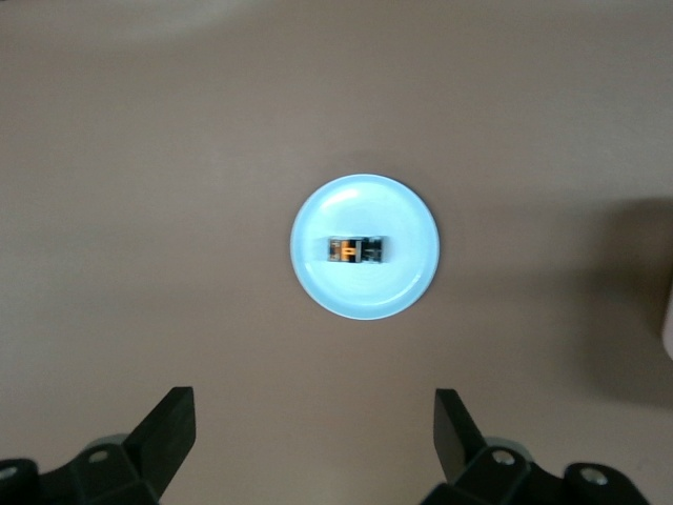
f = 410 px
* **distance from camera to the plate at (363, 205):** 51.9 centimetres
* **viewer distance to the switch at (357, 251):** 49.8 centimetres
* **nearer the camera, the point at (34, 471) or the point at (265, 361):** the point at (34, 471)
* **range to the point at (64, 298):** 61.8 centimetres
